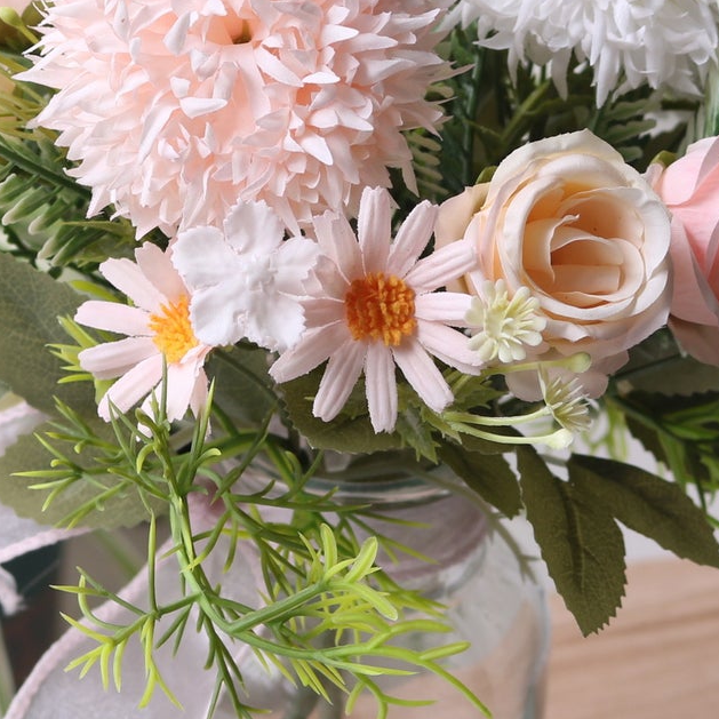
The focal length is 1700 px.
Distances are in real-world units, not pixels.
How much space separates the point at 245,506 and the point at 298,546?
0.05 meters

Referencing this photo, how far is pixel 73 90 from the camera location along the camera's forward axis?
41cm

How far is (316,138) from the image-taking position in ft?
1.30

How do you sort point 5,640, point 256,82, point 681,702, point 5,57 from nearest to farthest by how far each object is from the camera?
point 256,82 → point 5,57 → point 681,702 → point 5,640

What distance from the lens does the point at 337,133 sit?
0.40 metres

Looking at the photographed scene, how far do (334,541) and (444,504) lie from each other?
11 cm

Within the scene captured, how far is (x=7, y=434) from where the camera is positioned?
59 centimetres

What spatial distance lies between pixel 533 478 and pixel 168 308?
0.13 meters

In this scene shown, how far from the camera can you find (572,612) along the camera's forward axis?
473mm

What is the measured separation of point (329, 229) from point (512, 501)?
0.41 ft

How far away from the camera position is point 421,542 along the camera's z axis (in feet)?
1.80

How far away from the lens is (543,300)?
1.30 ft

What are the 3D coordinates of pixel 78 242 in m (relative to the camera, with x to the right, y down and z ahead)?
(-0.08, -0.03, 0.48)

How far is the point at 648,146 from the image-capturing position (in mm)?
518

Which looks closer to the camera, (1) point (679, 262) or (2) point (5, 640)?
(1) point (679, 262)

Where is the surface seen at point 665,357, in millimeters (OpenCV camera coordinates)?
(89, -1, 499)

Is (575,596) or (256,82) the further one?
(575,596)

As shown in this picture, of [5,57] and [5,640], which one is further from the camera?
[5,640]

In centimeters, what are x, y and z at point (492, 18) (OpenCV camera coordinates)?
(3, -9, 44)

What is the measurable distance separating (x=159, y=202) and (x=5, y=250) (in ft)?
0.41

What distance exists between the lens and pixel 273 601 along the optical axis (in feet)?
1.60

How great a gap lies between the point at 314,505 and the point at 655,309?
116mm

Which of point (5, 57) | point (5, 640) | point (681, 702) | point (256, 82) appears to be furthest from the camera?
point (5, 640)
